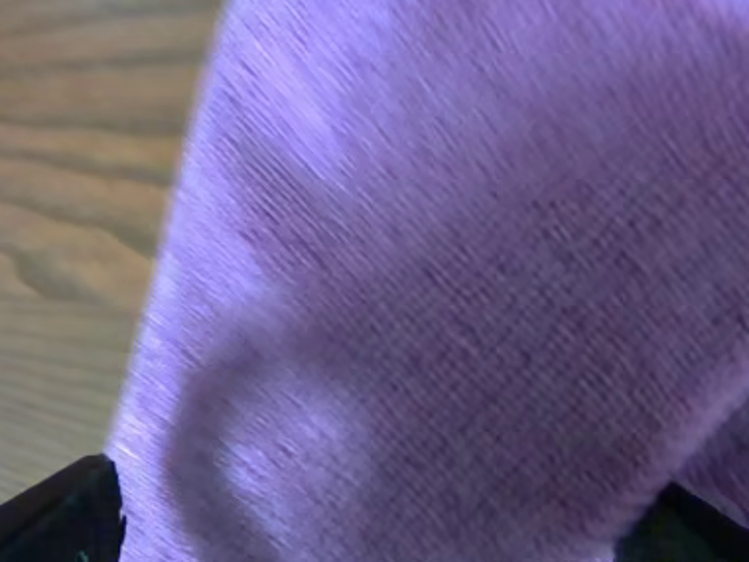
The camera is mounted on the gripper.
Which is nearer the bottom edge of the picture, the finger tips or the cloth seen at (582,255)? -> The finger tips.
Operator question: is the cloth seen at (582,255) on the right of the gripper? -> Yep.
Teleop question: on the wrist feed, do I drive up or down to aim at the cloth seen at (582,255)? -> up
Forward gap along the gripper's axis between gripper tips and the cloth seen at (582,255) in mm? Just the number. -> 26
